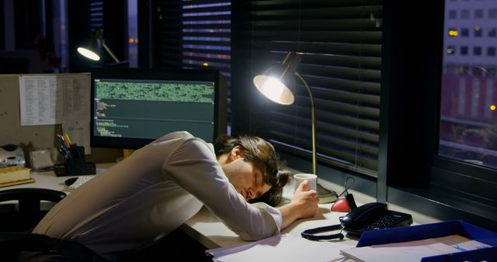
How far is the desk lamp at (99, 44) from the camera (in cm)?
338.7
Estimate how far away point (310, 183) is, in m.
2.451
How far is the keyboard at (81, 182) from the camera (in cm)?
274.4
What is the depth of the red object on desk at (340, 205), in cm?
233.6
